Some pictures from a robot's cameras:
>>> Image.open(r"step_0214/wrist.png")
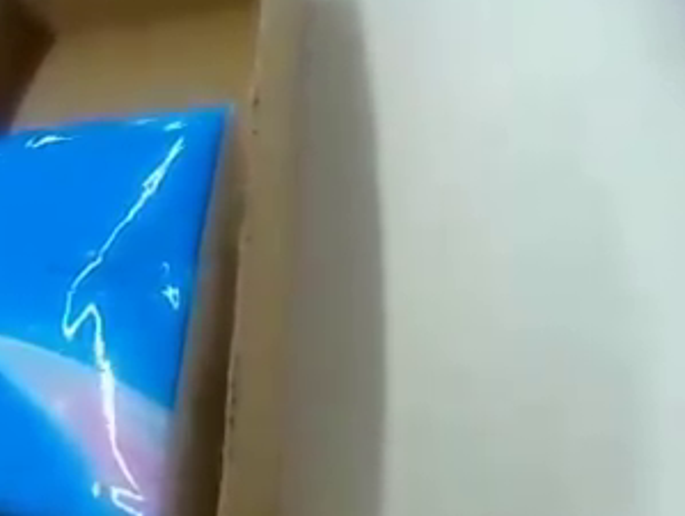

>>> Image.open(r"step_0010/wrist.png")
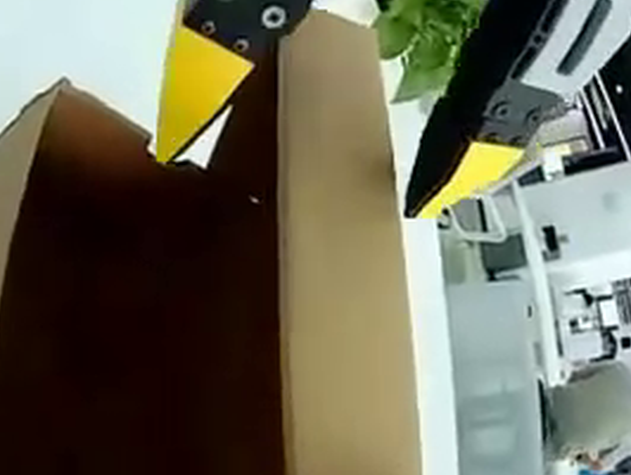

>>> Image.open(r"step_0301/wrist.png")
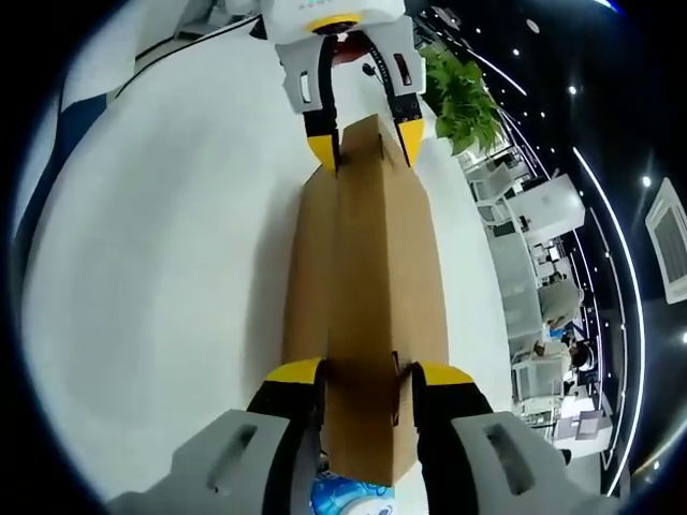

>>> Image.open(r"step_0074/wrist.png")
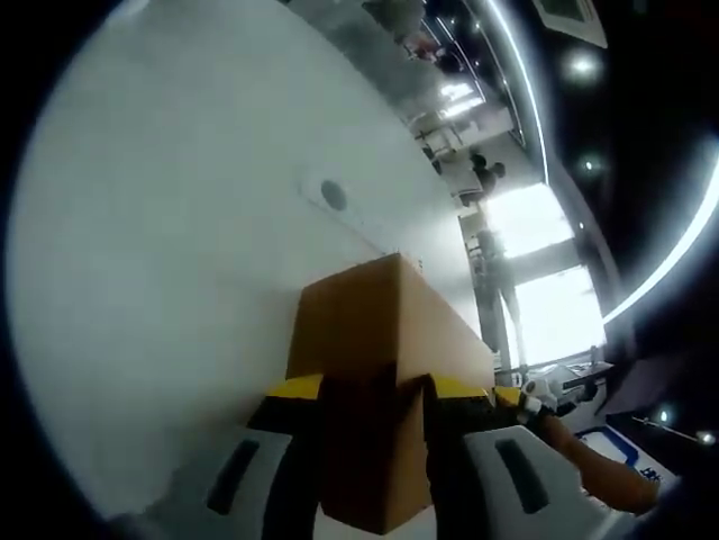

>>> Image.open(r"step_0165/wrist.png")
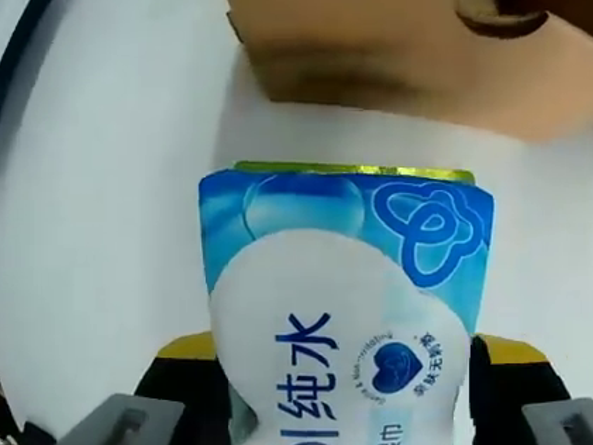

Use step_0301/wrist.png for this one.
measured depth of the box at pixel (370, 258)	132 mm
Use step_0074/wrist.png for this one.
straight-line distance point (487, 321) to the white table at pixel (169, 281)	2443 mm
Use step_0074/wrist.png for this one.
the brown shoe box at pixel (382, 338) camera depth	118 mm
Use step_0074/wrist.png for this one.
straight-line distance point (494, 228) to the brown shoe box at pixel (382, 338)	5039 mm
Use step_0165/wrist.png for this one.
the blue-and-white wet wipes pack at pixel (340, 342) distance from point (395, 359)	15 mm
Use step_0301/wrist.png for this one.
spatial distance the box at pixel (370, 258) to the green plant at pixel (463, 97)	605 mm
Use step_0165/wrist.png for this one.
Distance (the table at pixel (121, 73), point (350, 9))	166 mm
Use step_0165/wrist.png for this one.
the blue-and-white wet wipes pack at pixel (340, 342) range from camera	67 mm
